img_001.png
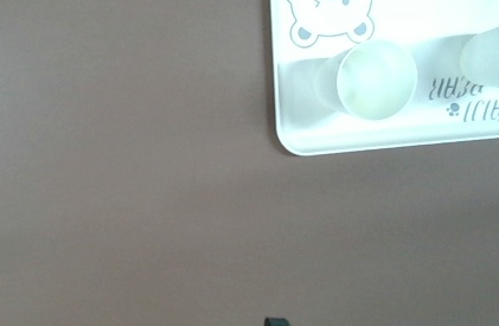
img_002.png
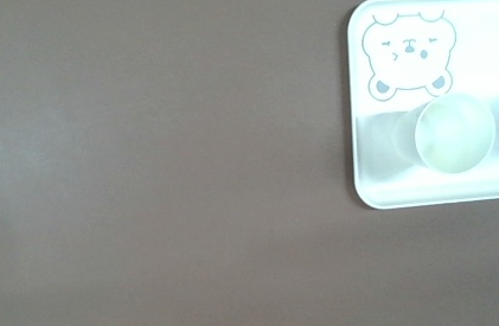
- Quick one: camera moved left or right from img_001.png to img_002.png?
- left
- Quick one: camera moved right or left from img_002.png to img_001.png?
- right
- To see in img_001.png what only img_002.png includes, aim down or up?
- up
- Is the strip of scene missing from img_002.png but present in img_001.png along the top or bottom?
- bottom
